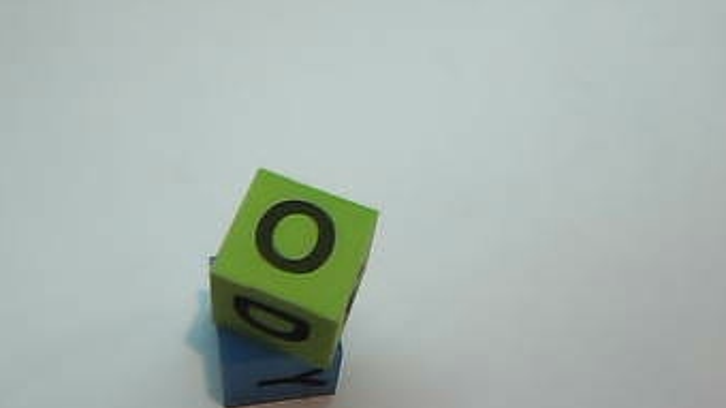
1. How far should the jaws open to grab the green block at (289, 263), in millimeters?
52 mm.
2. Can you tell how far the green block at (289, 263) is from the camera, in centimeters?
35.8 cm.
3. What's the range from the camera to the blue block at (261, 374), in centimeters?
40.0 cm.
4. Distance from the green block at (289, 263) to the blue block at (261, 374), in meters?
0.068 m.
